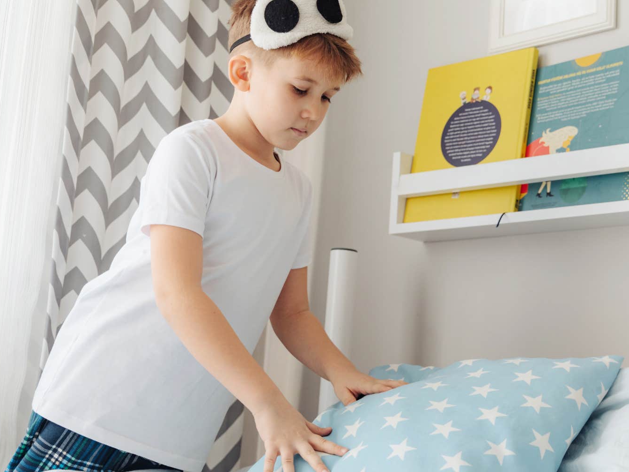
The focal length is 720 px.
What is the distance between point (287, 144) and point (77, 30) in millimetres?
608

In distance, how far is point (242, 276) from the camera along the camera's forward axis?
101cm

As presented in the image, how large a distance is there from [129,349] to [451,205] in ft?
2.50

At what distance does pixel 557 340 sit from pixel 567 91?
0.47 metres

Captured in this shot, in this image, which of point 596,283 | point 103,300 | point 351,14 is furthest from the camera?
point 351,14

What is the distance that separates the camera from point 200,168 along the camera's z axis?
0.94 meters

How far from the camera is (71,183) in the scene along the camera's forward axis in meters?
1.36

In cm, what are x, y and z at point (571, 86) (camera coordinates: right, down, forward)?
(48, -28, 140)

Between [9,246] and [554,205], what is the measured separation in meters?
0.99

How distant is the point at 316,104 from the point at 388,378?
0.45 metres

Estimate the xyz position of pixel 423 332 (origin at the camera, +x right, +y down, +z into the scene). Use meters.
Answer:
(0.23, 0.21, 1.56)

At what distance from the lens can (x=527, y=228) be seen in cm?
140

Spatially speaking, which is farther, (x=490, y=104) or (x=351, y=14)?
(x=351, y=14)

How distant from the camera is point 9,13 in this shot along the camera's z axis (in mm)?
1276

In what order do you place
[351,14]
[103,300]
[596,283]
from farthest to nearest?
[351,14]
[596,283]
[103,300]

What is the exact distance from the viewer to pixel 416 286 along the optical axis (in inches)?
62.6

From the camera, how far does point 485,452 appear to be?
73 cm

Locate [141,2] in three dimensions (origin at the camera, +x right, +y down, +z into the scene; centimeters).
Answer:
(-37, -50, 152)

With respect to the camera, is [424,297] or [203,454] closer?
[203,454]

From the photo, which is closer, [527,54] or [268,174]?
[268,174]

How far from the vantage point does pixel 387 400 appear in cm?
87

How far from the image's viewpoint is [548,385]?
842 mm

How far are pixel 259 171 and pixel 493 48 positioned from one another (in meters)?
0.75
